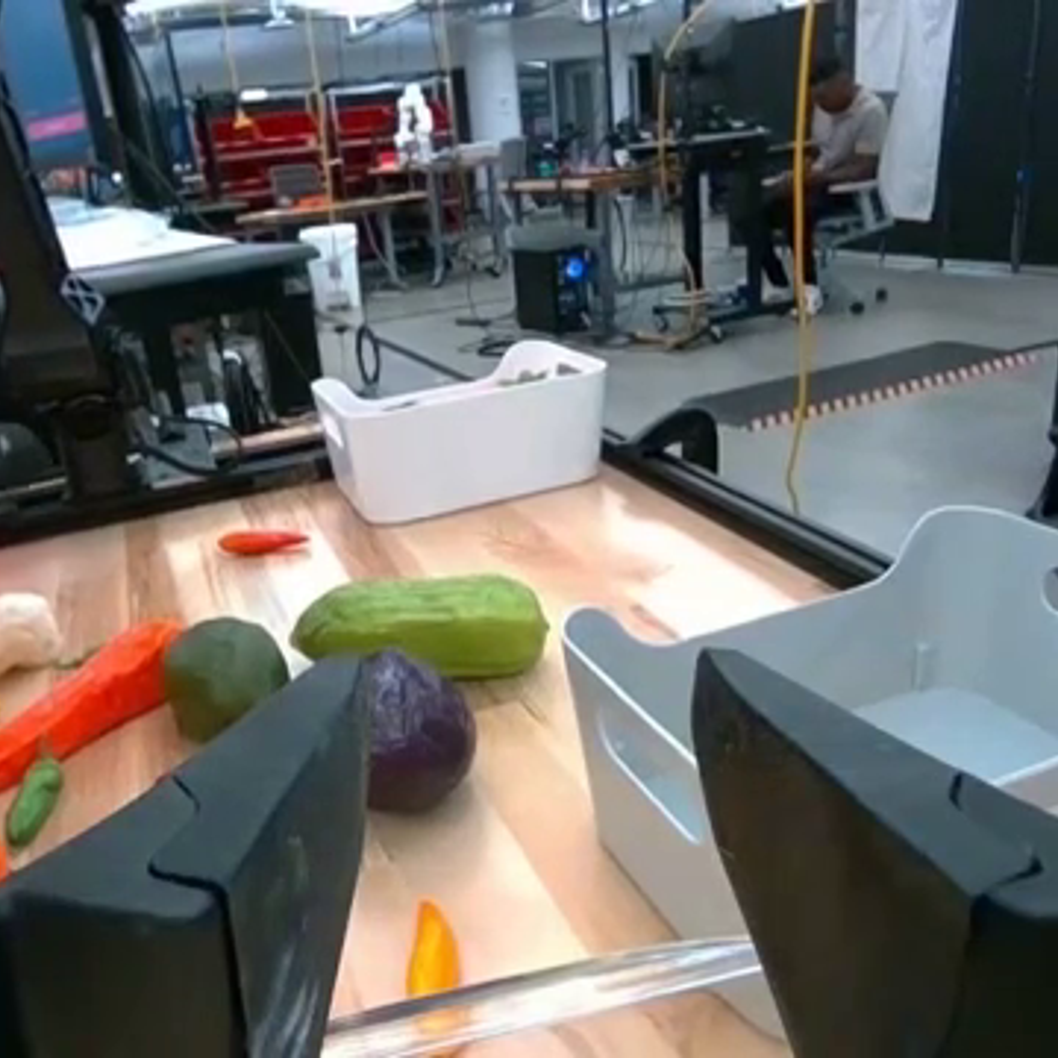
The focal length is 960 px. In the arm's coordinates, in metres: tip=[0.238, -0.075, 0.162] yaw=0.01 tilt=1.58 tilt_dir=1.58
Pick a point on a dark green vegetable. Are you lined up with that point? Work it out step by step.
Dark green vegetable: pixel (39, 789)
Where the gripper would land if it went straight down: below the picture
Error right in the picture ≈ -0.200 m
Error up in the picture ≈ 0.242 m
Picture right, in the arm's axes = (cos(yaw), sin(yaw)) = (cos(0.01), sin(0.01)) = (1.000, 0.010)
Picture up, in the arm's axes = (-sin(yaw), cos(yaw)) = (-0.010, 1.000)
Move = error right * picture right + error up * picture up = -0.200 * (1.000, 0.010) + 0.242 * (-0.010, 1.000) = (-0.202, 0.240) m
Target = tip + move = (0.238, -0.075) + (-0.202, 0.240) = (0.036, 0.165) m
Length of the move = sqrt((-0.202)^2 + 0.240^2) = 0.314 m
Lined up (within 0.02 m)? 0.314 >= 0.02, so no
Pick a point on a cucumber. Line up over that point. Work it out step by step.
Cucumber: pixel (465, 621)
Where the gripper would land if it went straight down: below the picture
Error right in the picture ≈ -0.016 m
Error up in the picture ≈ 0.304 m
Picture right, in the arm's axes = (cos(yaw), sin(yaw)) = (cos(0.01), sin(0.01)) = (1.000, 0.010)
Picture up, in the arm's axes = (-sin(yaw), cos(yaw)) = (-0.010, 1.000)
Move = error right * picture right + error up * picture up = -0.016 * (1.000, 0.010) + 0.304 * (-0.010, 1.000) = (-0.019, 0.304) m
Target = tip + move = (0.238, -0.075) + (-0.019, 0.304) = (0.219, 0.229) m
Length of the move = sqrt((-0.019)^2 + 0.304^2) = 0.305 m
Already lined up (within 0.02 m)? 0.305 >= 0.02, so no
